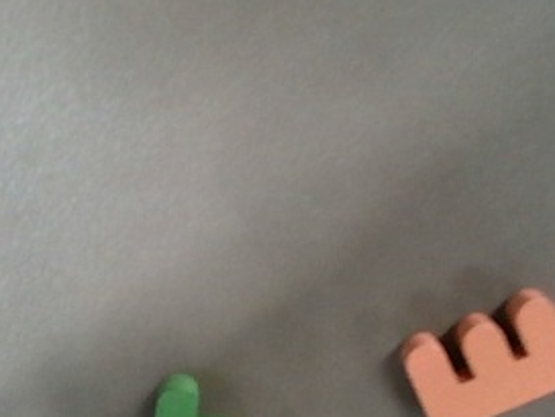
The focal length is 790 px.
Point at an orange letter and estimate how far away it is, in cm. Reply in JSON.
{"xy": [488, 358], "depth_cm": 15.9}
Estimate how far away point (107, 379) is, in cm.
16.7
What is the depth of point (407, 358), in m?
0.161
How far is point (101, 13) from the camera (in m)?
0.150
